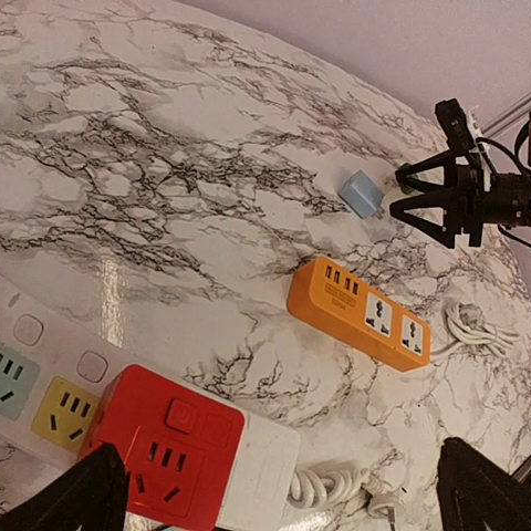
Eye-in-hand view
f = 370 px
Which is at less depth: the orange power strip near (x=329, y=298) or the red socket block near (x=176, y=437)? It looks like the red socket block is nearer.
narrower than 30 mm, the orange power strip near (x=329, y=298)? No
